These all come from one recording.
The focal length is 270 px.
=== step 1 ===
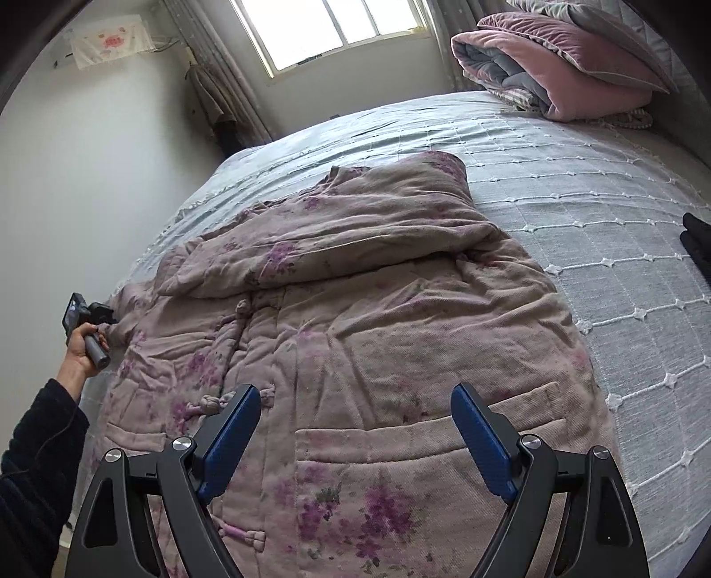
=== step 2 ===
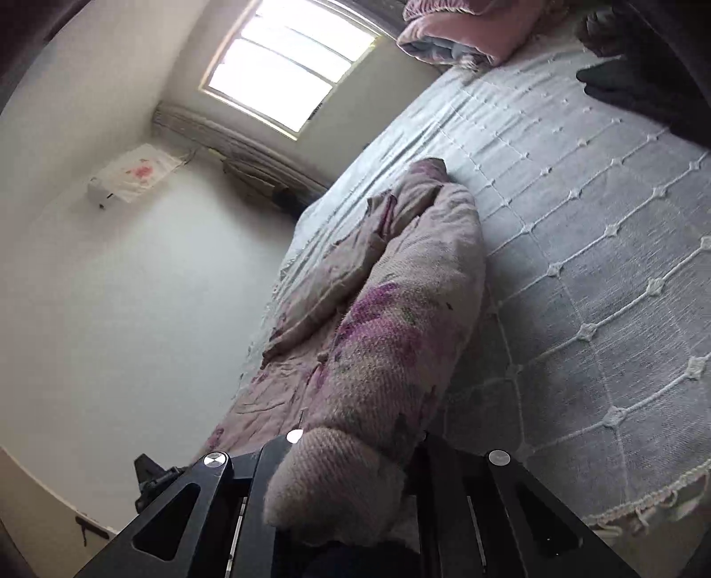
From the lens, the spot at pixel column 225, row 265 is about 203.9 centimeters away.
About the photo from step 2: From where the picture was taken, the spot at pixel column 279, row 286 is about 129.7 centimeters away.
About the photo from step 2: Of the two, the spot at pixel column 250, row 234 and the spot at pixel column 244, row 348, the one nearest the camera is the spot at pixel column 244, row 348.
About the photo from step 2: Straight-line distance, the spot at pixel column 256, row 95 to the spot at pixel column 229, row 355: 258.1 centimeters.
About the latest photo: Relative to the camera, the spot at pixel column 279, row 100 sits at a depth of 210.0 centimeters.
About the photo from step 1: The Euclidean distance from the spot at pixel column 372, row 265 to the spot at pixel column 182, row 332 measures 27.1 centimeters.
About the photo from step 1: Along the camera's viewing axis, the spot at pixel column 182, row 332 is 31.6 centimeters out.
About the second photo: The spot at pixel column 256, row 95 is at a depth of 204.0 centimeters.
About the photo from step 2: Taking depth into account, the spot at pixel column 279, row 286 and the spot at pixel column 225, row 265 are 105.4 centimeters apart.
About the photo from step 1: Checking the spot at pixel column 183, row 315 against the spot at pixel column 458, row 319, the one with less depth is the spot at pixel column 458, row 319.
